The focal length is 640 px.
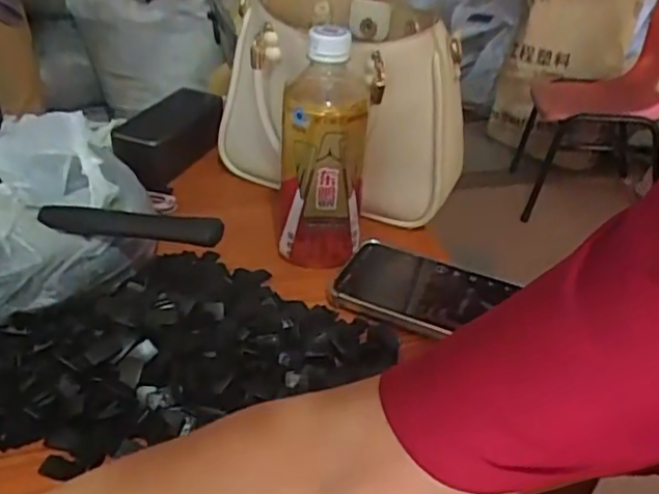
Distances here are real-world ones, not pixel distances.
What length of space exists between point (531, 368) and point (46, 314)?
1.056 feet

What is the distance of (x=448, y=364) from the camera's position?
0.751 feet

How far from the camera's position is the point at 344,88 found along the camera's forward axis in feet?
1.601

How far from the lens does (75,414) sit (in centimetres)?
36.4

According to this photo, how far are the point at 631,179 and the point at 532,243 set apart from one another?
37.3cm

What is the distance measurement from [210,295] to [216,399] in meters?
0.084

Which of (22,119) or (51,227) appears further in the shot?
(22,119)

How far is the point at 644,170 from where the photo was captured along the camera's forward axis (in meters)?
1.823

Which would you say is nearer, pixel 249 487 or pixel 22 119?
pixel 249 487

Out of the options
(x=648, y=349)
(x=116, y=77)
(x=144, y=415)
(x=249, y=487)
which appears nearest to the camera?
(x=648, y=349)

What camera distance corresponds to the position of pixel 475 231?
156.4 cm

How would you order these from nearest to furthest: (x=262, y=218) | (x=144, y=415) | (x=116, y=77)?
(x=144, y=415) < (x=262, y=218) < (x=116, y=77)

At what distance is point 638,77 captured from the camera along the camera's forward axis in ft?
5.238

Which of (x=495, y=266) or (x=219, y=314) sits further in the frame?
(x=495, y=266)

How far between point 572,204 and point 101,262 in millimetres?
1530

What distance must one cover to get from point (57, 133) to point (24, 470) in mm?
237

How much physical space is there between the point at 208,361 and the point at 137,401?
1.90 inches

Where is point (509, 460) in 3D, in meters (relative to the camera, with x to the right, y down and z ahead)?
(0.062, 0.073, 0.218)

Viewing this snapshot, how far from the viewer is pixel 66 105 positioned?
1.968 meters

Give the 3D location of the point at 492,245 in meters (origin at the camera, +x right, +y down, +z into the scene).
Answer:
(0.415, -0.004, 1.619)

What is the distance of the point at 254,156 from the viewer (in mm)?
598

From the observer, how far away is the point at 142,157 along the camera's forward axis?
2.083ft

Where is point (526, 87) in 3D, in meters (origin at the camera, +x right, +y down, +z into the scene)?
(0.577, -0.466, 1.859)
